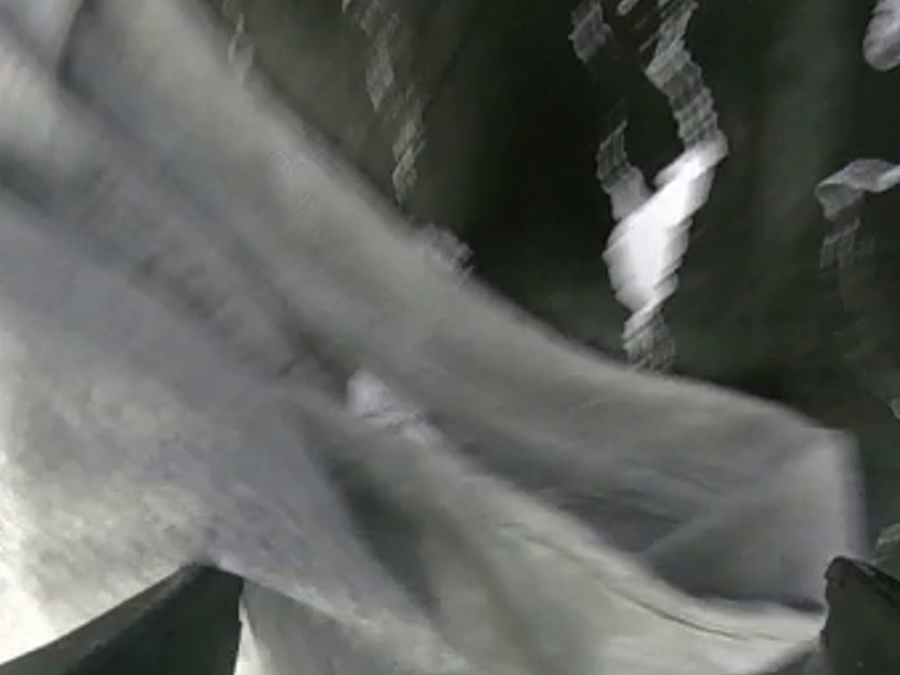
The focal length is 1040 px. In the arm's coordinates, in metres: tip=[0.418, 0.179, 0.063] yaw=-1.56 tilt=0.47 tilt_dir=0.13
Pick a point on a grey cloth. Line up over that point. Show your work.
Grey cloth: pixel (38, 298)
Going straight down, the gripper lands at: (543, 443)
Gap right in the picture ≈ -0.080 m
Gap up in the picture ≈ 0.034 m
Picture right, in the arm's axes = (cos(yaw), sin(yaw)) = (cos(-1.56), sin(-1.56)) = (0.011, -1.000)
Picture up, in the arm's axes = (-sin(yaw), cos(yaw)) = (1.000, 0.011)
Move = gap right · picture right + gap up · picture up = -0.080 · (0.011, -1.000) + 0.034 · (1.000, 0.011) = (0.033, 0.080) m
New position = tip + move = (0.418, 0.179) + (0.033, 0.080) = (0.451, 0.259) m
Distance to move = √(0.033² + 0.080²) = 0.087 m
Lined up before the move (within 0.02 m)? 0.087 ≥ 0.02, so no
